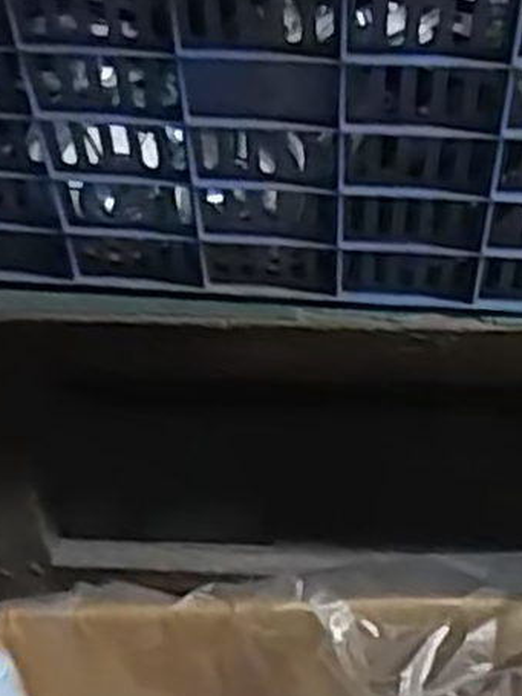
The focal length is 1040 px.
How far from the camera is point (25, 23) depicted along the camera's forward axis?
24.65 inches

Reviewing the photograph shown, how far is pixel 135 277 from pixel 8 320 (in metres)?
0.105

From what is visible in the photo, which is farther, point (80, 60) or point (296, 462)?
point (296, 462)

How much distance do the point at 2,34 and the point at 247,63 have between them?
0.159m

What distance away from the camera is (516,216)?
2.434ft

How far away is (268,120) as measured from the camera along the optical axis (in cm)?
65.2

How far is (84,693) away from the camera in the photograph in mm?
466

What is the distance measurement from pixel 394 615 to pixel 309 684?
0.050 meters

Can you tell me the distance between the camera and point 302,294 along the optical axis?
0.782 m

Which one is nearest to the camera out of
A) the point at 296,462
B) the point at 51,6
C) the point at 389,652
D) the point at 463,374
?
the point at 389,652

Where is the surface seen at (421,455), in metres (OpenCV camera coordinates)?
(0.241, 0.158, 1.566)

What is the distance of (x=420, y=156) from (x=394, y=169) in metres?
0.026

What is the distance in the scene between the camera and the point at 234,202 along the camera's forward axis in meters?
0.775

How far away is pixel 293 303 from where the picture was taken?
783 mm

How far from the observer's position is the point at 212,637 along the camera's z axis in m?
0.439

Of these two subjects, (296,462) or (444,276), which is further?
(296,462)

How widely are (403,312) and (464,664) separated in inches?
15.38

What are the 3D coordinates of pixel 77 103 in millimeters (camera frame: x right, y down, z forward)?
(-121, -163, 677)

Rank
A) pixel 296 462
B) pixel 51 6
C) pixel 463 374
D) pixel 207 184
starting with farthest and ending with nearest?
pixel 296 462
pixel 463 374
pixel 207 184
pixel 51 6

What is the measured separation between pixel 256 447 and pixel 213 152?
0.954 meters

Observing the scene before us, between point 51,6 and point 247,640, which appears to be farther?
point 51,6

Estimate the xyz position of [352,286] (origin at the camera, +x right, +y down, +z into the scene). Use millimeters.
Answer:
(69, -47, 773)

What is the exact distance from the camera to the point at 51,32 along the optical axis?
630 mm
